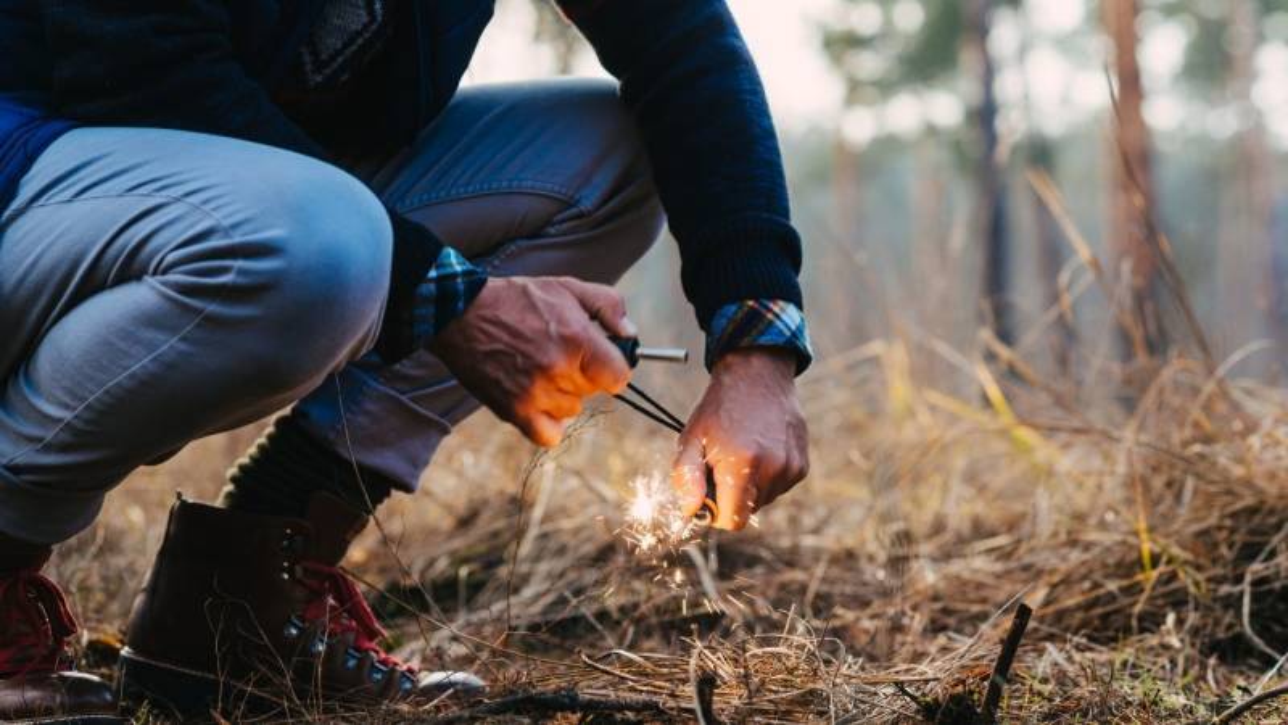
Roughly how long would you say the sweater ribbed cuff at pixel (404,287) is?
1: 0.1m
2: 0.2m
1: 0.1m
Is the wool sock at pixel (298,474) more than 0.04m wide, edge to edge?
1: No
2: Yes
2: Yes
